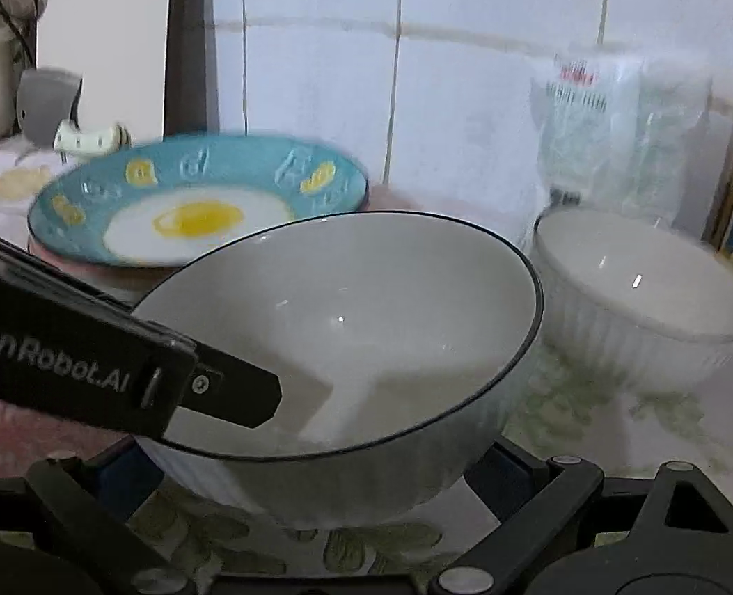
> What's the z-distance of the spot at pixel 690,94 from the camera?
Around 26.6 cm
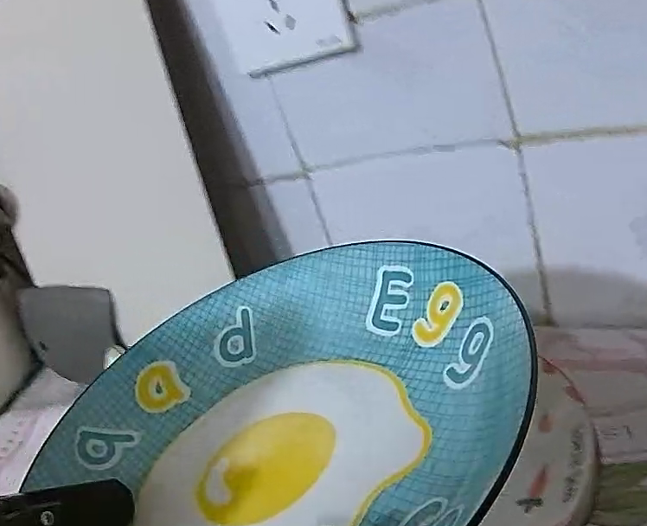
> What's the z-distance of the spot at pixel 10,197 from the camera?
Around 56.7 cm
